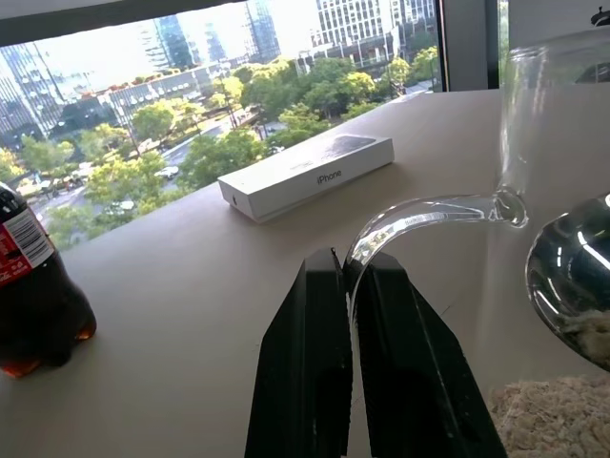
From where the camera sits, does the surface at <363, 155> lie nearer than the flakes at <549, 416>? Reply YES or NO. NO
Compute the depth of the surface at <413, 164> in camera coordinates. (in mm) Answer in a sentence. It's about 402 millimeters away.
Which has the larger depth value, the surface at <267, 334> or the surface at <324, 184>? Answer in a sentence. The surface at <324, 184> lies farther out.
